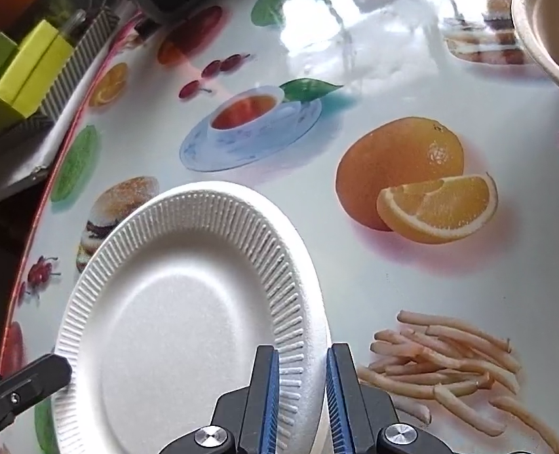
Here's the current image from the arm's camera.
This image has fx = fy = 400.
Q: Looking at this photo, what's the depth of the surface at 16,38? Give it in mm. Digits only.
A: 592
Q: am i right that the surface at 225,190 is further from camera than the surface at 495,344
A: yes
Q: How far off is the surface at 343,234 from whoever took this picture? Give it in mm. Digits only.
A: 187
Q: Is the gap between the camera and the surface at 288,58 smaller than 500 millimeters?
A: yes
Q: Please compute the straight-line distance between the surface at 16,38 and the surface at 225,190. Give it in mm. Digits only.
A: 732
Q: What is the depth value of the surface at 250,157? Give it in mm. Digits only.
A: 243
